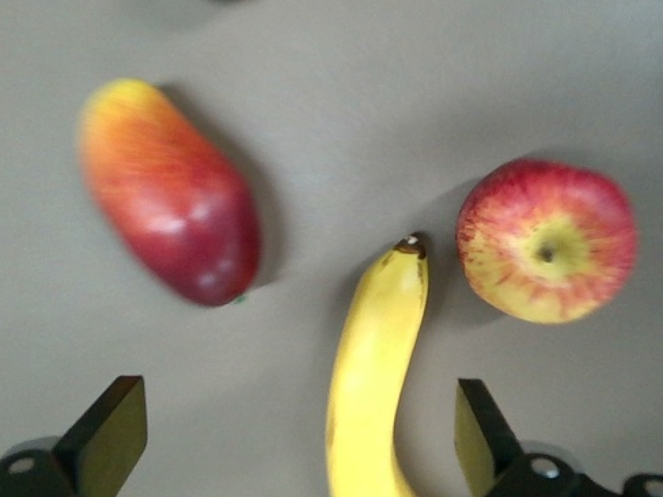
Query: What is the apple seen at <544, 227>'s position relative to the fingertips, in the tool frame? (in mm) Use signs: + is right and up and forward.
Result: (+96, +49, +53)
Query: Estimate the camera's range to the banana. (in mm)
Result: 266
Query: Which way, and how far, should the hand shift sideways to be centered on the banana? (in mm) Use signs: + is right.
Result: +30
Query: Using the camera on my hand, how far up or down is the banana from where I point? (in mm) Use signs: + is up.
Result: -92
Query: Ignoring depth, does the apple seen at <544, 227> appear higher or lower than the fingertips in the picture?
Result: higher
